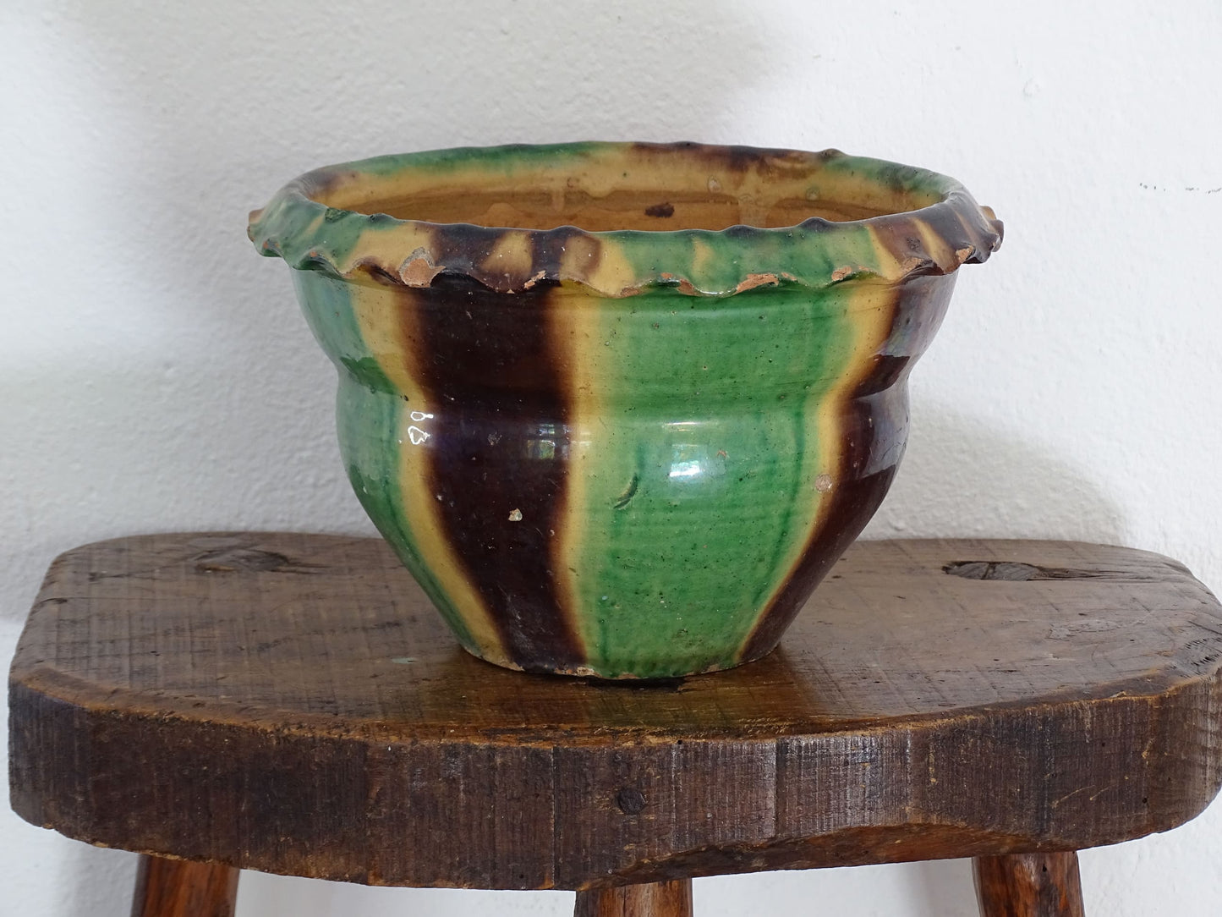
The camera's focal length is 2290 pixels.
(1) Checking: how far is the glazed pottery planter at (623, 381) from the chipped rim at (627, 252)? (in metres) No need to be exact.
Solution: The distance is about 0.05 m.
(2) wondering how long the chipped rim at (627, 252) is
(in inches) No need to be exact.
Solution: I'd guess 9 in.
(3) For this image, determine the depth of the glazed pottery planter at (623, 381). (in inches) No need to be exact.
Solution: Close to 29 in.
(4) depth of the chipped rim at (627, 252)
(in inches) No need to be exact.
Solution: Approximately 28 in.
